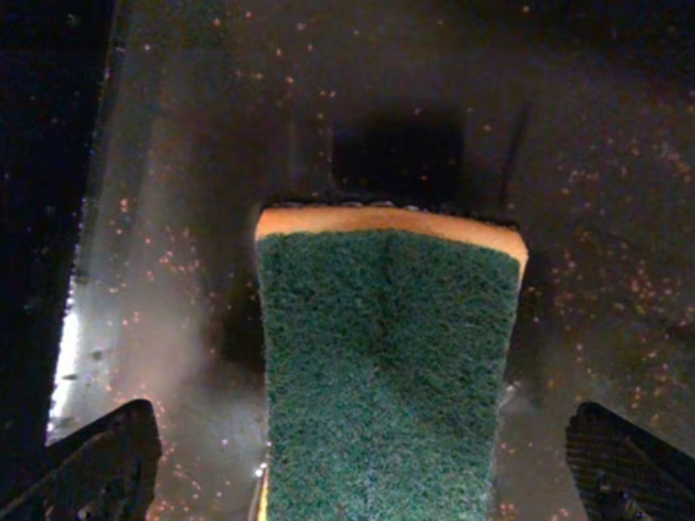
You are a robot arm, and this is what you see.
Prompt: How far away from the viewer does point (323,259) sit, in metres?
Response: 0.085 m or so.

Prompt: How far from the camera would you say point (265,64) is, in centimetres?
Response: I'd say 10.6 cm.

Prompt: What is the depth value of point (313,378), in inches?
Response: 3.6 in.

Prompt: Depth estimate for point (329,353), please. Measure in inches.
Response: 3.5 in.

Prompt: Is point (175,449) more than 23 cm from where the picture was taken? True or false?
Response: false

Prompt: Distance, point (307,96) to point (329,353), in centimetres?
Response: Just about 5.8 cm.

